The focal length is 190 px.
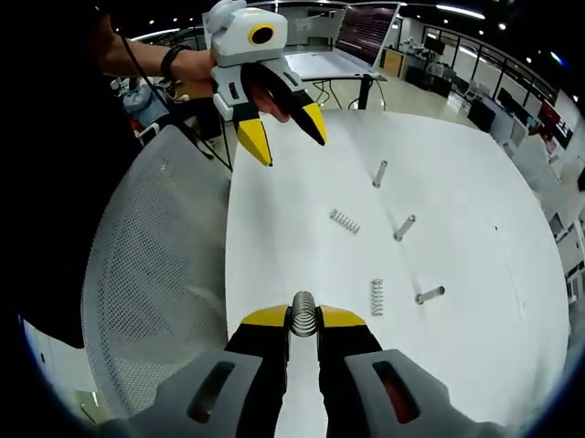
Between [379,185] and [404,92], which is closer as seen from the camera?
[379,185]

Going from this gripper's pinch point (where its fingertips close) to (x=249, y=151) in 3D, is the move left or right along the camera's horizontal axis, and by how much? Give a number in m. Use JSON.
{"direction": "left", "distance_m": 0.049}

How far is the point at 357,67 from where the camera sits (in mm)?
385

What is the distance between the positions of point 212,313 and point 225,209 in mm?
198

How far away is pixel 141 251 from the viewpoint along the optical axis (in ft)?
0.63

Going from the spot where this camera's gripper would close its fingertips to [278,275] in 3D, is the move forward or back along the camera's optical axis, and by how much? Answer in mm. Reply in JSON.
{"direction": "forward", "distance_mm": 134}

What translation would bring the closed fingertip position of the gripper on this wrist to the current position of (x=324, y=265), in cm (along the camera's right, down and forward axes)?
(3.0, -0.1, 14.0)

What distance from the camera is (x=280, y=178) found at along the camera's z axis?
0.36 metres

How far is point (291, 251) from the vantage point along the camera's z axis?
0.28 m

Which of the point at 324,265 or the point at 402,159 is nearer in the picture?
the point at 324,265

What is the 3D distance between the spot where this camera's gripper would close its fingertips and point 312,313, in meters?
0.02

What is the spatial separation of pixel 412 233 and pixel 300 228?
19.0 cm

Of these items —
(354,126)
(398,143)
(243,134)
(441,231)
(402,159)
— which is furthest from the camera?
(354,126)

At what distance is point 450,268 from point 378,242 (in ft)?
0.47

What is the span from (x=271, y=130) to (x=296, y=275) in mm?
372

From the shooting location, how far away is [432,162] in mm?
388

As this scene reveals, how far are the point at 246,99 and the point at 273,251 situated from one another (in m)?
0.20

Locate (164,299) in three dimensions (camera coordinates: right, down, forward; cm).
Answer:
(-19.7, 11.2, 21.5)

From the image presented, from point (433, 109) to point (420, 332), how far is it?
3769mm

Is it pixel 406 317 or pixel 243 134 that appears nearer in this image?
pixel 243 134

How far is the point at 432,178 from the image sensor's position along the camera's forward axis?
358 millimetres

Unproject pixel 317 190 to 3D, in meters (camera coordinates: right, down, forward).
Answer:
(0.031, -0.058, 0.339)

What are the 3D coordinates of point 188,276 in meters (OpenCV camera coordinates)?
(-0.179, 0.086, 0.267)

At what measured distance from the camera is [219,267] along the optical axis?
0.33m

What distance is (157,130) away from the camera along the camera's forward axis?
3.288 feet

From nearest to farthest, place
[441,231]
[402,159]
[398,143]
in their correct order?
[441,231], [402,159], [398,143]

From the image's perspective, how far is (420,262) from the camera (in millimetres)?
259
